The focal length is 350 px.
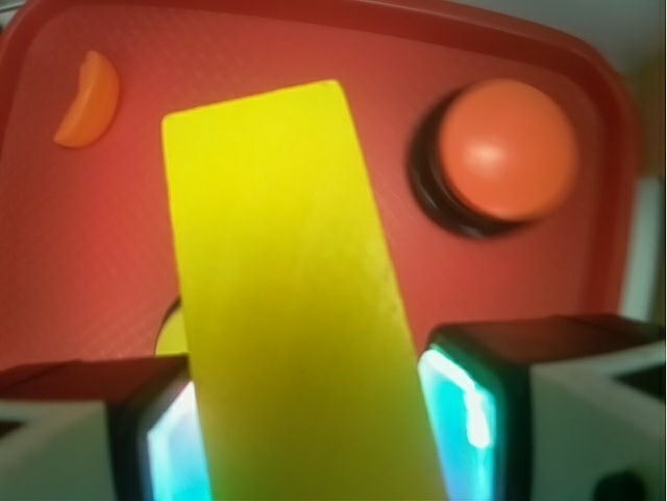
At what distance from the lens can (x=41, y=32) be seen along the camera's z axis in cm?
19.9

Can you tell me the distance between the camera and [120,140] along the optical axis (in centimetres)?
19.9

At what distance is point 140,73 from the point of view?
0.649 ft

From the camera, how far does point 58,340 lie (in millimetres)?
201

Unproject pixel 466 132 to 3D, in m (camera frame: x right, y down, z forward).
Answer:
(0.072, -0.059, 0.162)

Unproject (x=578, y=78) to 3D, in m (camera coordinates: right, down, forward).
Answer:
(0.161, -0.108, 0.194)

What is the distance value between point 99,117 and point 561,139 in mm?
249

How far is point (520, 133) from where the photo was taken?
0.524ft

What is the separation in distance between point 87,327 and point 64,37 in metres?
0.18

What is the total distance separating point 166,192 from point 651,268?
1.008 feet

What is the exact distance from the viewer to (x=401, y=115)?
0.646ft

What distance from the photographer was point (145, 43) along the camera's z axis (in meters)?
0.20

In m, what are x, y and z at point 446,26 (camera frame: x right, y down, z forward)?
(0.074, -0.131, 0.188)

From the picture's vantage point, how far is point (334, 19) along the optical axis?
19.3cm

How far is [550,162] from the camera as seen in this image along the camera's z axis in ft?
0.53

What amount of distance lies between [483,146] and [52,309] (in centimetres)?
25.9

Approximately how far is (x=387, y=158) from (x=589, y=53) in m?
0.14

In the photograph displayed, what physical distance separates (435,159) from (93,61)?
196mm
